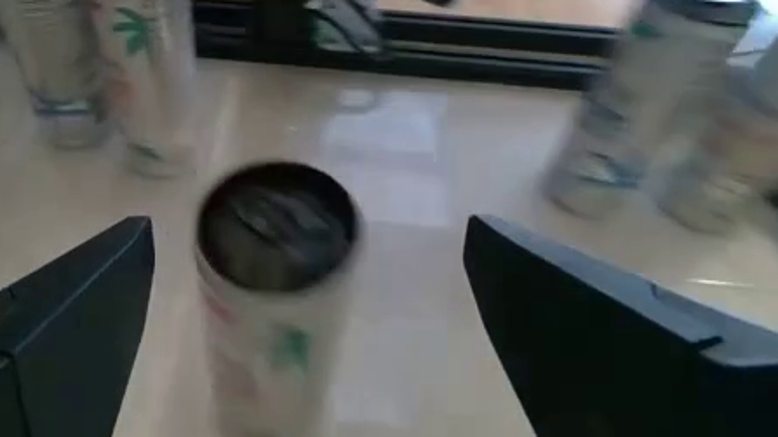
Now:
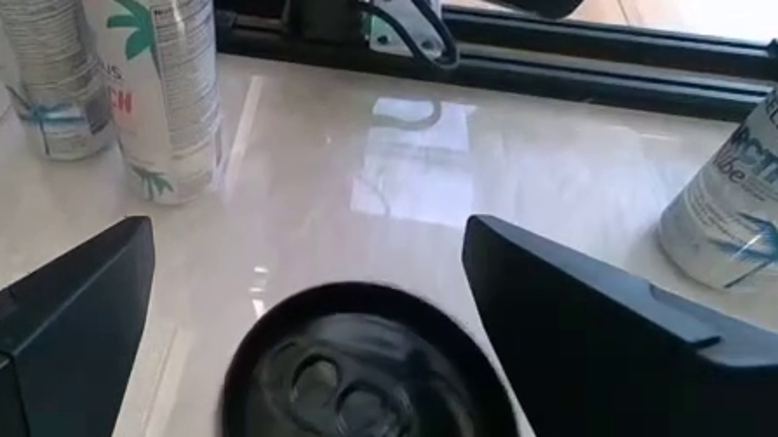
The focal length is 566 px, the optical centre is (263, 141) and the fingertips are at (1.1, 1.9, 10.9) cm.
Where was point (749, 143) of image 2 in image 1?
[593, 103]
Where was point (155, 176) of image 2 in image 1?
[150, 152]
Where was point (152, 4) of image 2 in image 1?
[146, 13]
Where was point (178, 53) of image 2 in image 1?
[166, 50]
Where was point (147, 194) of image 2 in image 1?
[144, 168]
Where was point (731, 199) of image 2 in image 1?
[586, 144]
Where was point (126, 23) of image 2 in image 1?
[127, 28]
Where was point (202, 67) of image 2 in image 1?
[185, 62]
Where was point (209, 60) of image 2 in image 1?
[191, 58]
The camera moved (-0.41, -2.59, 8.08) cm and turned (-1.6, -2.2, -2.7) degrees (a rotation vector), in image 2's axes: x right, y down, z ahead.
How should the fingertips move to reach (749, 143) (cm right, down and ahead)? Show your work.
Same point in image 1: (593, 103)
Lens distortion: small
Corrected for the turn = (593, 103) rotated by (1.6, 2.2, 2.7) degrees = (625, 103)
Parallax in x = 625 - 749 = -124 px
Pixels from centre = 625 - 263 = 362 px
Depth = (focal length * move right - pixels from centre * move ahead) / parallax = (566 * (-0.41) - 362 * 8.08) / (-124) = (-232.06 - 2924.96) / (-124) = -3157.02 / (-124) = 25.5 cm
Right of the camera: about 22.2 cm
Down from the camera: about 0.1 cm
From the fingertips = (right, down, depth) - fingertips = (22.2, 0.1, 25.5) - (1.1, 1.9, 10.9) = (21.1, -1.8, 14.6) cm
Between the fingers? no
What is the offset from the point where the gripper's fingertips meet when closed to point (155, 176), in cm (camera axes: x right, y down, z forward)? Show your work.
Same point in image 1: (150, 152)
Lens distortion: small
Corrected for the turn = (150, 152) rotated by (1.6, 2.2, 2.7) degrees = (172, 131)
Parallax in y = 131 - 176 = -45 px
Pixels from centre = 131 - 141 = -10 px
Depth = (focal length * move down - pixels from centre * move ahead) / parallax = (566 * (-2.59) - (-10) * 8.08) / (-45) = (-1465.94 - (-80.8)) / (-45) = -1385.14 / (-45) = 30.8 cm
Right of the camera = (x - centre x) * depth / focal length = (155 - 263) * 30.8 / 566 = -5.9 cm
Down from the camera = (y - centre y) * depth / focal length = (176 - 141) * 30.8 / 566 = 1.9 cm
From the fingertips = (right, down, depth) - fingertips = (-5.9, 1.9, 30.8) - (1.1, 1.9, 10.9) = (-7.0, 0.0, 19.9) cm
Between the fingers? no
